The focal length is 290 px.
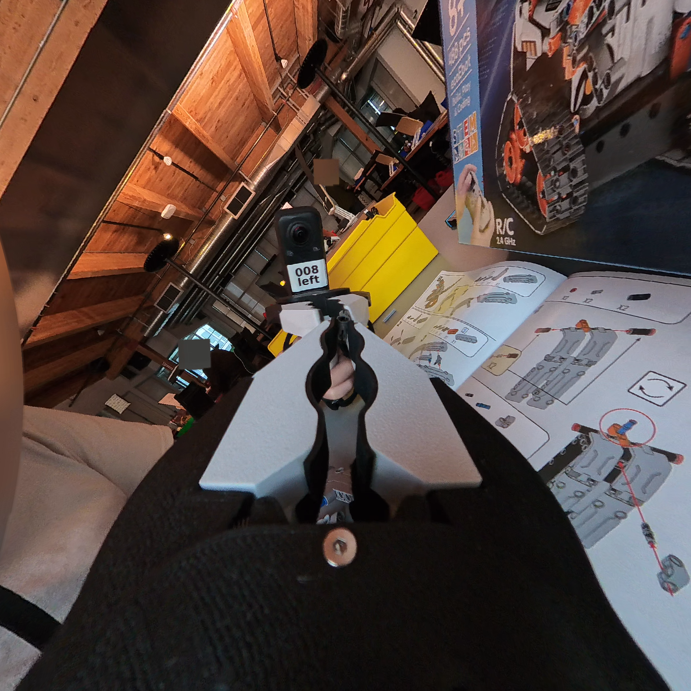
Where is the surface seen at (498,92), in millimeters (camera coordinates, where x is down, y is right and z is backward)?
(-145, 88, -166)

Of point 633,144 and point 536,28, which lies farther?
point 536,28

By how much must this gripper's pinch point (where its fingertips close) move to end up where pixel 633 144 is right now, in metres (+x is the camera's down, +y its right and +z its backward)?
(-0.056, 0.101, 0.053)

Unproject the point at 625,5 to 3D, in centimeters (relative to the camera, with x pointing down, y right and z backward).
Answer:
(-10.9, 9.0, -9.3)

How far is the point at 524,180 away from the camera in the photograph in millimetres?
161

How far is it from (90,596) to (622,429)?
15.6 cm

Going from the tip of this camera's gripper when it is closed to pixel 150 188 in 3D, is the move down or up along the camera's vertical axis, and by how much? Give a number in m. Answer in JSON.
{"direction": "up", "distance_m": 2.529}

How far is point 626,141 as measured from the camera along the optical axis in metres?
0.10

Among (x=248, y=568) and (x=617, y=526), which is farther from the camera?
(x=617, y=526)

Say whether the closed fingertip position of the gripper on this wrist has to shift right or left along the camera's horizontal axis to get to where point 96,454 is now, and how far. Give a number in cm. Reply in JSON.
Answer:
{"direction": "left", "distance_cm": 29.1}

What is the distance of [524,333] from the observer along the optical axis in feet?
0.56

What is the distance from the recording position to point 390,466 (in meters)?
0.07

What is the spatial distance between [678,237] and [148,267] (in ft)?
10.50

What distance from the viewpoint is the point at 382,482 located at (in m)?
0.07

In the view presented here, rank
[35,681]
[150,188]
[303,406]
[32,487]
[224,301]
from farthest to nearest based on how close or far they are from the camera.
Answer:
[150,188] → [224,301] → [32,487] → [303,406] → [35,681]

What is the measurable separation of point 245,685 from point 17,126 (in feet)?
12.00

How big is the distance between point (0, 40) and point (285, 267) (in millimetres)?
3556

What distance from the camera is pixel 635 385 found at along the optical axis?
0.367 feet

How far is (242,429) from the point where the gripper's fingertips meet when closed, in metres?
0.09

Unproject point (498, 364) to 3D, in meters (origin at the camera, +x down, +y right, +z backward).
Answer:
(0.011, 0.091, -0.171)

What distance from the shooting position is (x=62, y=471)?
28.8cm

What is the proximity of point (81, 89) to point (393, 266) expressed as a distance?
3.23 m

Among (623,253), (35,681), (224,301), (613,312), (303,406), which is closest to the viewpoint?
(35,681)

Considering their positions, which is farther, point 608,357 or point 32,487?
point 32,487

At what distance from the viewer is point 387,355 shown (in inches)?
4.15

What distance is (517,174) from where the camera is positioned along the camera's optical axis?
16.6 cm

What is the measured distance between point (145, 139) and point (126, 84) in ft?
1.17
